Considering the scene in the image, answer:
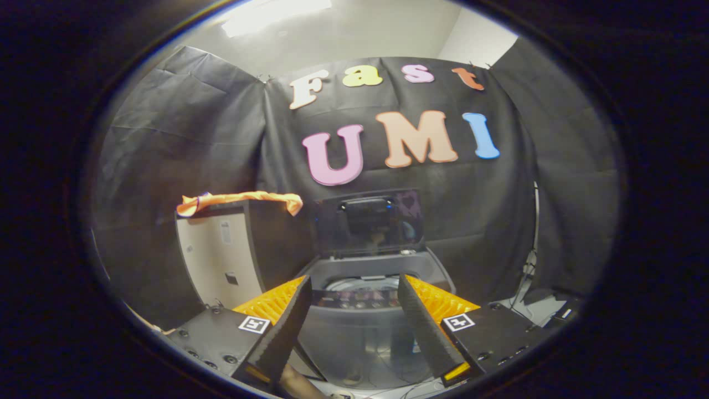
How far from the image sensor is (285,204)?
0.436 m

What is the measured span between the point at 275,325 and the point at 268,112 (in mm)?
1079

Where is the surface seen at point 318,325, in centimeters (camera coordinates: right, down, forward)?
(-7.4, 25.9, 26.8)

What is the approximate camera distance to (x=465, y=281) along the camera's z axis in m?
0.672

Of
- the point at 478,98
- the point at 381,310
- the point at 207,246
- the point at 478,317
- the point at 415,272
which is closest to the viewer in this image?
the point at 478,317

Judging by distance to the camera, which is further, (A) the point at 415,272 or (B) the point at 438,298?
(A) the point at 415,272

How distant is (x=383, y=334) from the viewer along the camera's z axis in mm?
248

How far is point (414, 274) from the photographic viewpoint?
1.624 feet

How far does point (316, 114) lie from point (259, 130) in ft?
1.012

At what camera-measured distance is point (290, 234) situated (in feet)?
1.458

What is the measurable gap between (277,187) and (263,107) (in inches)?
22.31

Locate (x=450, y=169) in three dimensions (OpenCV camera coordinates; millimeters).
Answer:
(392, -179, 686)

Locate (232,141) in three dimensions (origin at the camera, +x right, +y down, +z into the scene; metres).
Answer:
(-0.578, -0.344, 0.640)

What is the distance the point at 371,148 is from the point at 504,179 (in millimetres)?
665

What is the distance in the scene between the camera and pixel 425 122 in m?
0.694

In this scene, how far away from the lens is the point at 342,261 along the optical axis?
0.514 meters

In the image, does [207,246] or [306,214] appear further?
[306,214]

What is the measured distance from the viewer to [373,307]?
0.274 metres

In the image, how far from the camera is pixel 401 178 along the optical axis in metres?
0.713

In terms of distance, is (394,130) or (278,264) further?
(394,130)

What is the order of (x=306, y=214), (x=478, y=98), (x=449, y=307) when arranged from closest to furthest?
(x=449, y=307) → (x=306, y=214) → (x=478, y=98)

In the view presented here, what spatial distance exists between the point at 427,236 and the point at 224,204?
70.5 centimetres

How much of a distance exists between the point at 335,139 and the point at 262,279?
689 mm
